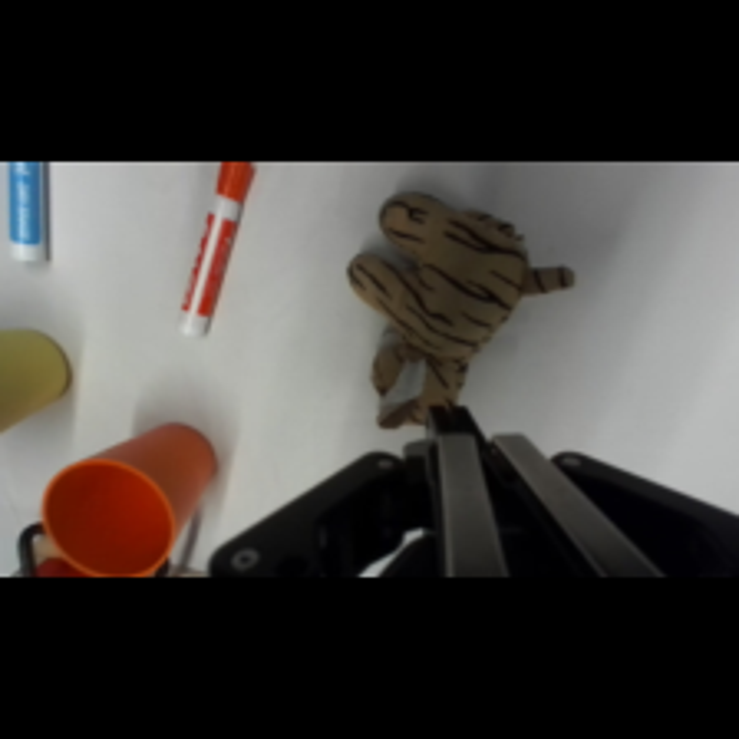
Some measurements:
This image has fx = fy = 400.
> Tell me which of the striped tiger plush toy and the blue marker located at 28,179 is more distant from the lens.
the blue marker
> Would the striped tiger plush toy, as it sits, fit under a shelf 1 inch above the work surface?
no
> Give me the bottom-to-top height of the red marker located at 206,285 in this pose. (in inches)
0.6 inches
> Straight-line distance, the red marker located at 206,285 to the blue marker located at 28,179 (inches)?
5.0 inches
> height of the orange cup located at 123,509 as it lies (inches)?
3.0 inches
